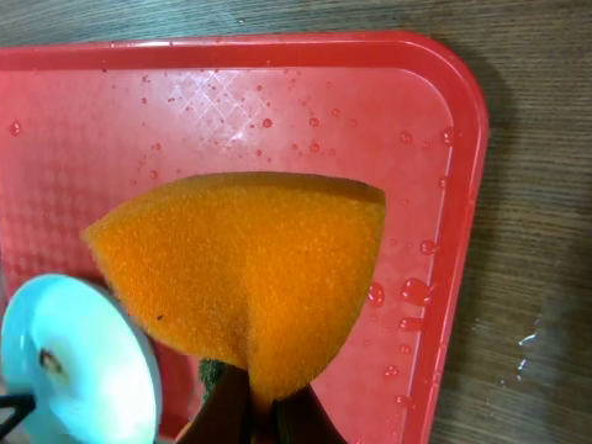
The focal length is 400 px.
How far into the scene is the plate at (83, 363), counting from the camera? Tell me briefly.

Its depth is about 34.3 centimetres.

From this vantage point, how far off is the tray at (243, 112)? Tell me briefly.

23.6 centimetres, roughly.

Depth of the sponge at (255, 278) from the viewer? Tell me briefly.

About 7.6 centimetres.

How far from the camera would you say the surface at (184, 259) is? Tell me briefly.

About 7.8 centimetres.

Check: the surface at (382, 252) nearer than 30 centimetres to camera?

yep

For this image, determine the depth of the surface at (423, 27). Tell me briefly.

Approximately 19.6 centimetres.

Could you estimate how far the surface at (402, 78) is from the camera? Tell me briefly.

20.1 centimetres from the camera.

